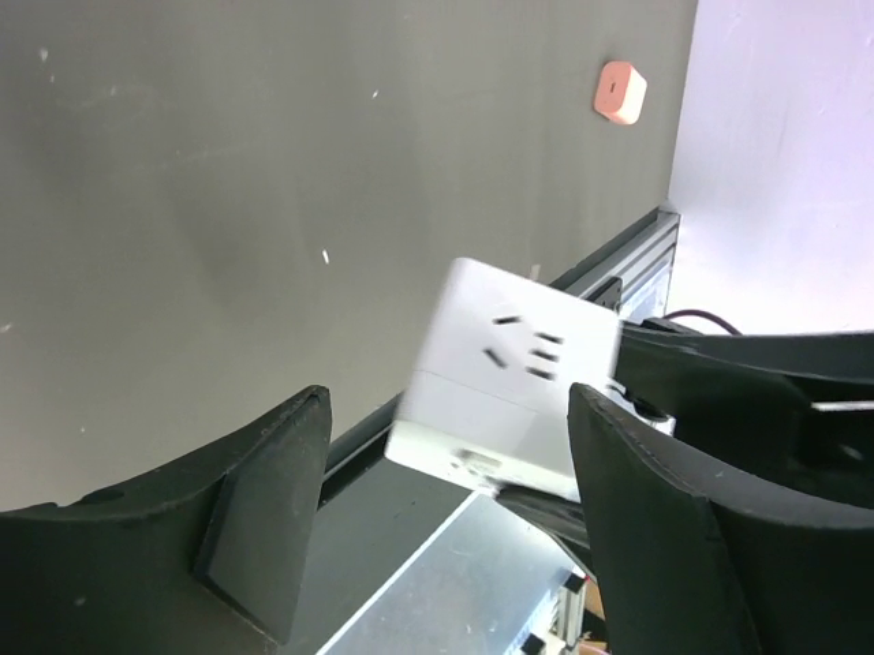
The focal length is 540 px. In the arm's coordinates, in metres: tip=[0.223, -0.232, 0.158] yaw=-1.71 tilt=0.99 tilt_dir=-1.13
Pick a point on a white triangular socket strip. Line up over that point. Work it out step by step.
White triangular socket strip: at (481, 419)
Going straight down, the gripper lands at: (431, 390)
Offset right in the image ~ 0.007 m
Offset up in the image ~ -0.008 m
Image right, in the arm's axes = (cos(yaw), sin(yaw)) = (cos(-1.71), sin(-1.71)) = (-0.139, -0.990)
Image up, in the arm's axes = (-sin(yaw), cos(yaw)) = (0.990, -0.139)
Move = offset right * image right + offset up * image up = 0.007 * (-0.139, -0.990) + (-0.008) * (0.990, -0.139) = (-0.009, -0.006) m
New position = tip + move = (0.223, -0.232) + (-0.009, -0.006) = (0.214, -0.238) m
Length of the move = sqrt((-0.009)**2 + (-0.006)**2) = 0.011 m
Lined up before the move (within 0.02 m)? 0.011 < 0.02, so yes
